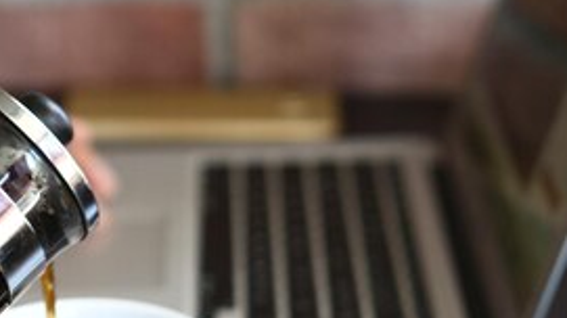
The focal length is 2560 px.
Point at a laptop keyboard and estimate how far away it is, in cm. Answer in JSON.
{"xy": [312, 260], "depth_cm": 122.2}
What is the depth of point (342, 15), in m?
1.562
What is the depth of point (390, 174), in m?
1.351
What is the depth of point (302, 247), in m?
1.240
